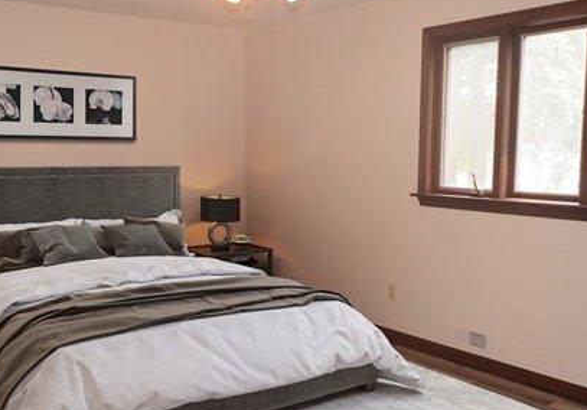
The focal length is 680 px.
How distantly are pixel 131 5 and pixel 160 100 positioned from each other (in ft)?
2.81

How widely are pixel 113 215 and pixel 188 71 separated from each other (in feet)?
4.61

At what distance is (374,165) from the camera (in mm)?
5020

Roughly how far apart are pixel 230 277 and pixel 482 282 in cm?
159

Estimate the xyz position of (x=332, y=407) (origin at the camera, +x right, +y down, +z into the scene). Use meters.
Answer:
(0.21, 1.08, 3.57)

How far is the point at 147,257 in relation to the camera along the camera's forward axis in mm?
4410

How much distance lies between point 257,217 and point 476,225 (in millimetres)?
2340

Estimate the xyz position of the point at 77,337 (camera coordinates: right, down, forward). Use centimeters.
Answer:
(-95, 58, 292)

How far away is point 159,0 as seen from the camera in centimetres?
490

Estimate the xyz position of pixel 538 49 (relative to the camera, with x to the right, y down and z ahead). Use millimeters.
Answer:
(1441, -908, 4122)

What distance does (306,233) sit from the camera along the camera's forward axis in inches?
223

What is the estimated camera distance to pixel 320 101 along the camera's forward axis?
543 centimetres

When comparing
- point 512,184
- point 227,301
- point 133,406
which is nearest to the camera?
point 133,406

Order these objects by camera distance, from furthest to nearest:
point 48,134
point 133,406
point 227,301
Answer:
1. point 48,134
2. point 227,301
3. point 133,406

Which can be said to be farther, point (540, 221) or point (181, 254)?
point (181, 254)

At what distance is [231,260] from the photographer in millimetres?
5388

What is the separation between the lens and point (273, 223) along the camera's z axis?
5990mm

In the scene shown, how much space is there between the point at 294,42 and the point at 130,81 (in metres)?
1.36

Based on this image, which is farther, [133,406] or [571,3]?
[571,3]

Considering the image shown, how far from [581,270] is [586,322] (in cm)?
29

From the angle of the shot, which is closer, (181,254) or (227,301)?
(227,301)

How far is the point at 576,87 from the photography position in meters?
3.93

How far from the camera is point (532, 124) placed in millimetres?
4160
